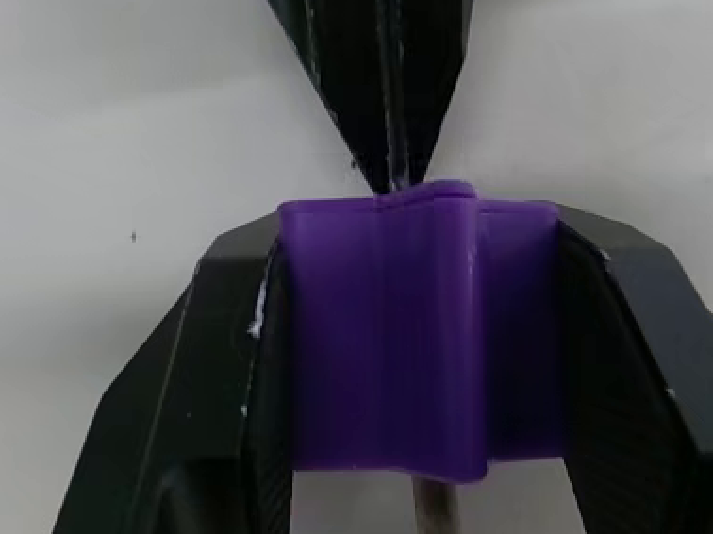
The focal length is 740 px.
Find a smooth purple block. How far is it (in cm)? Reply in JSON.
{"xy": [425, 329], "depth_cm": 7.5}
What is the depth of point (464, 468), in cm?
7.1
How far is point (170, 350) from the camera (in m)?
0.068
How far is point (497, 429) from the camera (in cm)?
7.9
